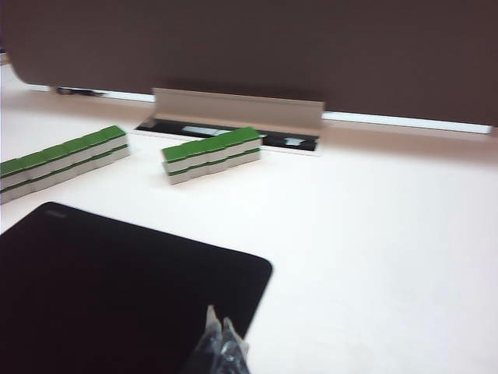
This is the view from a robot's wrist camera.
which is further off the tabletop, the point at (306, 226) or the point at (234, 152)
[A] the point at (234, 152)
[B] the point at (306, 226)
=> [A] the point at (234, 152)
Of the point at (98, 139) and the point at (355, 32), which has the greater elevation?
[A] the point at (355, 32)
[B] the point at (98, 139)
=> [A] the point at (355, 32)
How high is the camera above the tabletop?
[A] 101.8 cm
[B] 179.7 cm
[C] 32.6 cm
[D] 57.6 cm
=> [C] 32.6 cm
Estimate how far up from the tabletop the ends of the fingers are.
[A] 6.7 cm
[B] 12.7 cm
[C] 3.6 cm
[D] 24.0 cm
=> [D] 24.0 cm
